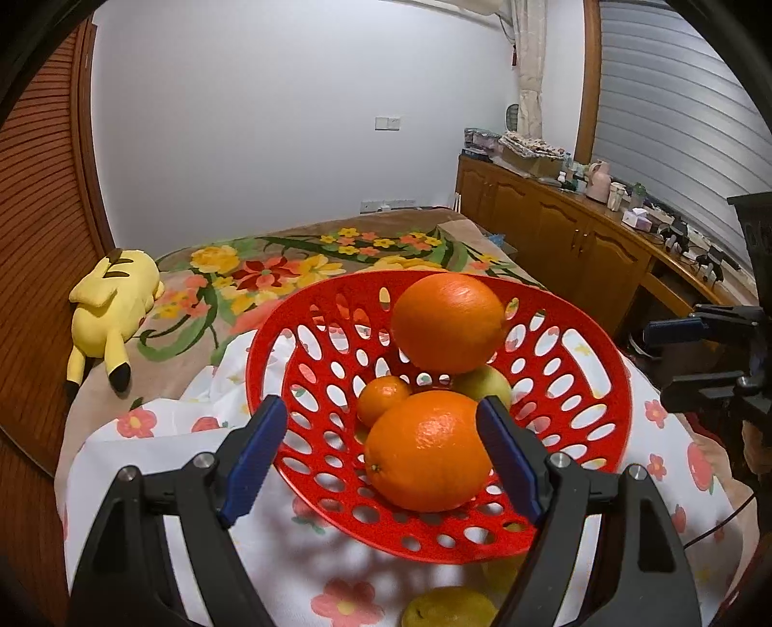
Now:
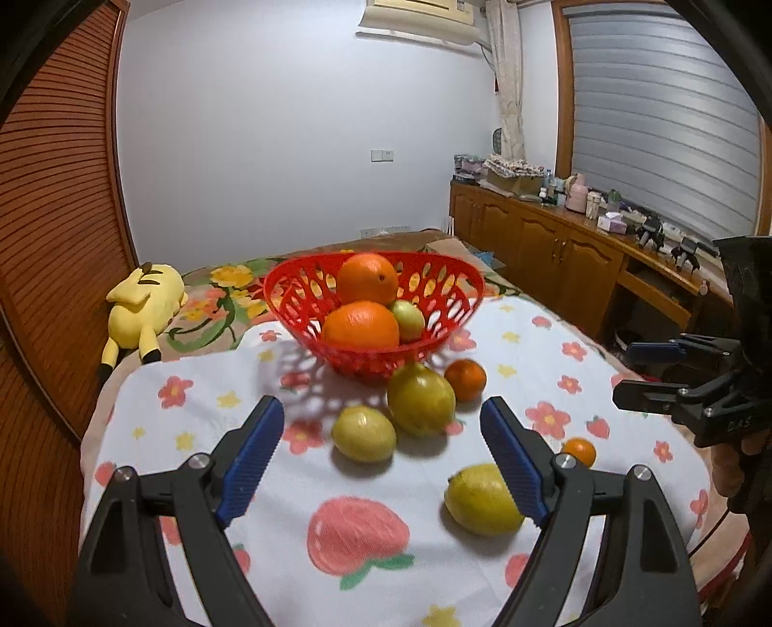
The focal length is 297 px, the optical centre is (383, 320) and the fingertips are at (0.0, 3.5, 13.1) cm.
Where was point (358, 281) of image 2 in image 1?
[431, 329]
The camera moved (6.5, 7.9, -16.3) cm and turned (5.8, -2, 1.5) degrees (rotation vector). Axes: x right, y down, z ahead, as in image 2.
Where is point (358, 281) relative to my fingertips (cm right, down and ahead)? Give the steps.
In image 1: (431, 329)
Lens distortion: small
Without the rotation = (431, 329) rotated by (-5.8, 2, -1.5) degrees = (443, 358)
Parallax in x = 443 − 358 = 85 px
Pixels from centre = 443 − 383 = 60 px
Depth = (focal length × move right − pixels from centre × move ahead) ÷ parallax = (297 × 6.5 − 60 × (-16.3)) ÷ 85 = (1930.5 − (-978)) ÷ 85 = 2908.5 ÷ 85 = 34.2 cm
Right of the camera = (x − centre x) × depth ÷ focal length = (358 − 383) × 34.2 ÷ 297 = -2.9 cm
Down from the camera = (y − centre y) × depth ÷ focal length = (281 − 320) × 34.2 ÷ 297 = -4.5 cm
From the fingertips = (right, down, depth) − fingertips = (-2.9, -4.5, 34.2) − (0.0, 3.5, 13.1) = (-2.9, -8.0, 21.1) cm
Is that point where the fingertips would close? no
